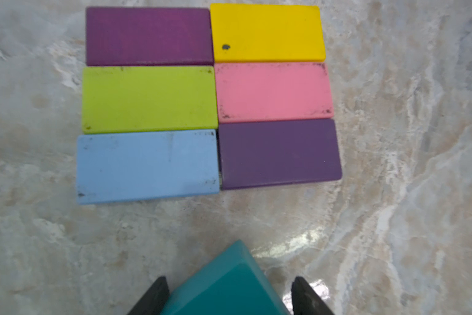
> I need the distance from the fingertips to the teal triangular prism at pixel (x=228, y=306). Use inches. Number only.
1.0
